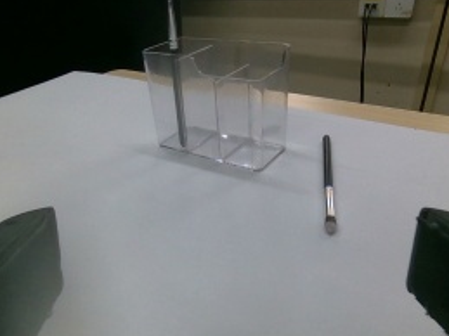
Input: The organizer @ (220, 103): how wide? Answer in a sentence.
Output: The estimated width of the organizer @ (220, 103) is 13.5 centimeters.
